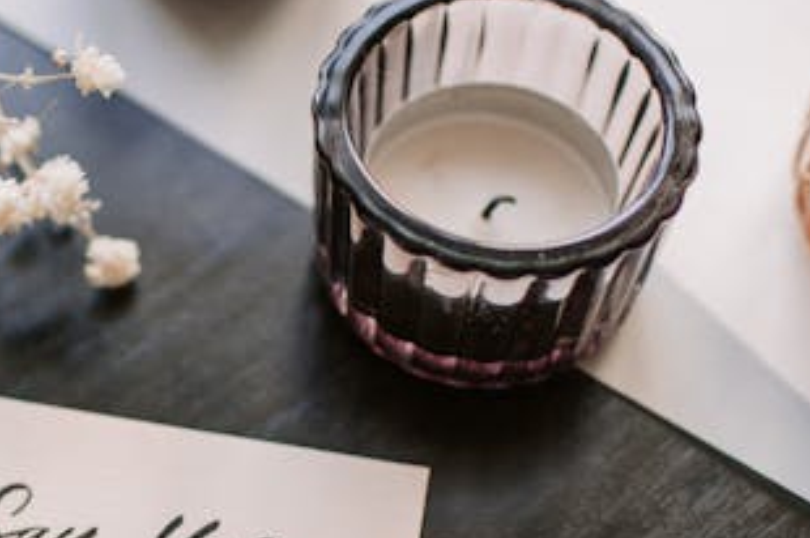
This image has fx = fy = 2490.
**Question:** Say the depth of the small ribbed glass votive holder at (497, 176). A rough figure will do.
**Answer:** roughly 38 cm

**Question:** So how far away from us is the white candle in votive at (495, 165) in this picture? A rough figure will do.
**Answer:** roughly 38 cm

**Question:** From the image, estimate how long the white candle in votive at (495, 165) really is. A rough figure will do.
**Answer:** roughly 4 cm

